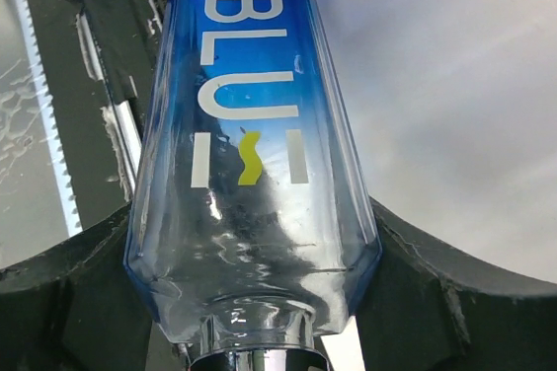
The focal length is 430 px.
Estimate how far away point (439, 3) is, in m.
0.261
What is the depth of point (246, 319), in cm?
9.9
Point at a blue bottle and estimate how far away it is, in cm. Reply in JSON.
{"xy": [254, 249], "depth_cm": 9.5}
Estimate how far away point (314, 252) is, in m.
0.096
